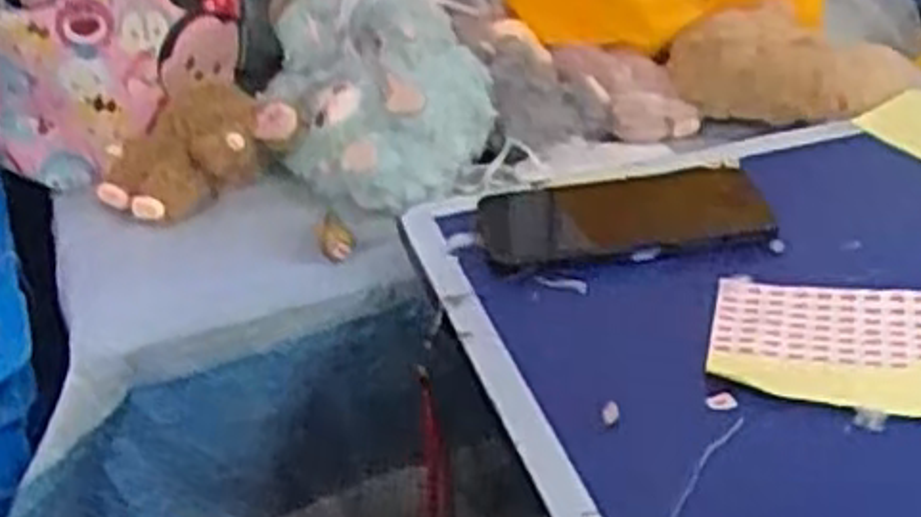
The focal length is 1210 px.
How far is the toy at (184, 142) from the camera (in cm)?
79.2
